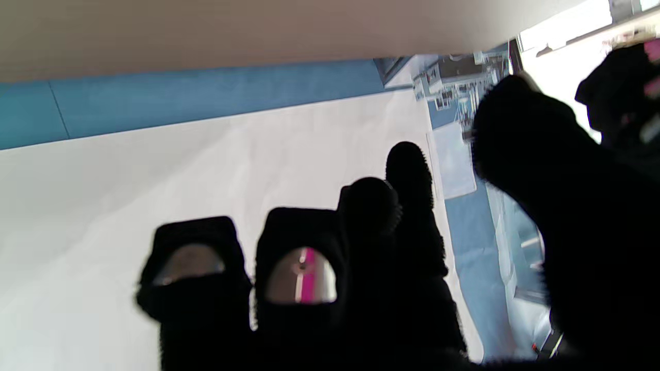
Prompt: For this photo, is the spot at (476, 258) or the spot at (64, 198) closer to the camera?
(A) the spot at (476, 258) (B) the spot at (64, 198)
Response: B

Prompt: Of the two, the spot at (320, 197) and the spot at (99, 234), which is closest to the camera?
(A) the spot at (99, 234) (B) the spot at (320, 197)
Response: A

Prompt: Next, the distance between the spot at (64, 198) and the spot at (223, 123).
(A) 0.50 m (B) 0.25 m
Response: B

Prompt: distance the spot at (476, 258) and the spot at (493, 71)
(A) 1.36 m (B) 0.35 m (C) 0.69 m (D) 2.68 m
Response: C

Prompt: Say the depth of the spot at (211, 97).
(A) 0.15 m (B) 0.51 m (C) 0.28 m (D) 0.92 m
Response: B

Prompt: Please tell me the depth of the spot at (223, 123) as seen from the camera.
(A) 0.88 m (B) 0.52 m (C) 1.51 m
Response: B

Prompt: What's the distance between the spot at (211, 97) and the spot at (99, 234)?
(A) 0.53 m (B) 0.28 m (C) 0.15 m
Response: B

